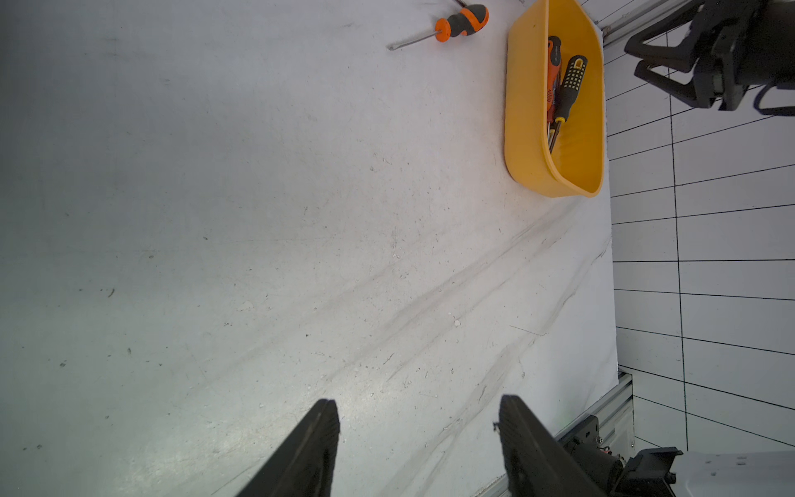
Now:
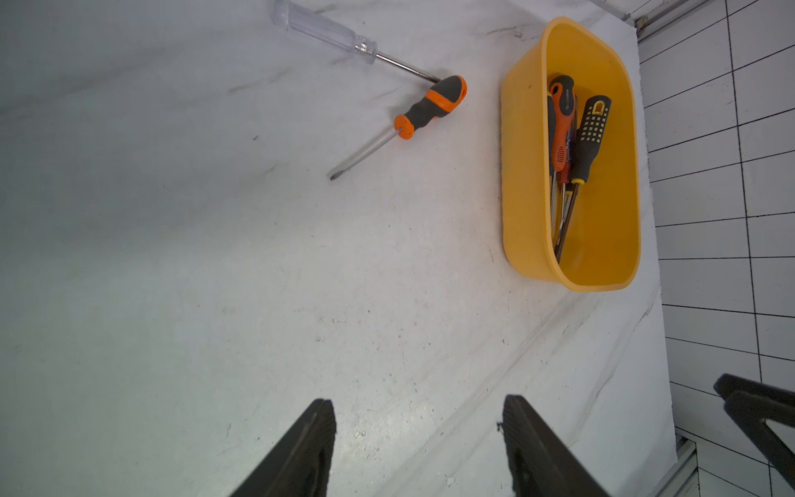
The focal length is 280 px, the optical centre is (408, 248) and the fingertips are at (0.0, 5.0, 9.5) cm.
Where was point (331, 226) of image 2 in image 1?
[386, 86]
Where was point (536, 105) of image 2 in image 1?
[539, 41]
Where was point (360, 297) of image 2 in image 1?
[403, 150]
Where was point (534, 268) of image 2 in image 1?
[529, 165]
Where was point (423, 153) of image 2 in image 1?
[452, 60]
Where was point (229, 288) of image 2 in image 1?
[313, 102]
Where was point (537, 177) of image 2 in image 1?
[537, 99]
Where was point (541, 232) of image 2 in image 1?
[539, 136]
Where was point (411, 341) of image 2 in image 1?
[436, 200]
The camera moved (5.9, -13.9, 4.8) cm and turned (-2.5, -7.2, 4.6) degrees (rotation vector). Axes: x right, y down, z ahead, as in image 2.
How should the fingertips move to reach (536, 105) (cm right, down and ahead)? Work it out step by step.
Match in image 1: (539, 41)
Lens distortion: small
Corrected for the turn = (539, 41) rotated by (2.5, 7.2, -4.6) degrees = (571, -6)
Parallax in y = -6 - 105 = -111 px
Pixels from centre = -6 - 248 = -254 px
Depth = (focal length * move down - pixels from centre * move ahead) / parallax = (280 * (-13.9) - (-254) * 4.8) / (-111) = (-3892 - (-1219.2)) / (-111) = -2672.8 / (-111) = 24.1 cm
Right of the camera: about 11.0 cm
Down from the camera: about -11.6 cm
Offset = (right, down, depth) - fingertips = (11.0, -11.6, 24.1) - (0.0, 5.0, 9.5) = (11.0, -16.6, 14.6) cm
Between the fingers? no
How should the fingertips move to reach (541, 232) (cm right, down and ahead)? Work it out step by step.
Match in image 1: (539, 136)
Lens distortion: small
Corrected for the turn = (539, 136) rotated by (2.5, 7.2, -4.6) degrees = (577, 100)
Parallax in y = 100 - 232 = -132 px
Pixels from centre = 100 - 248 = -148 px
Depth = (focal length * move down - pixels from centre * move ahead) / parallax = (280 * (-13.9) - (-148) * 4.8) / (-132) = (-3892 - (-710.4)) / (-132) = -3181.6 / (-132) = 24.1 cm
Right of the camera = (x - centre x) * depth / focal length = (541 - 408) * 24.1 / 280 = 11.4 cm
Down from the camera = (y - centre y) * depth / focal length = (232 - 248) * 24.1 / 280 = -1.4 cm
Offset = (right, down, depth) - fingertips = (11.4, -1.4, 24.1) - (0.0, 5.0, 9.5) = (11.4, -6.4, 14.6) cm
Between the fingers? no
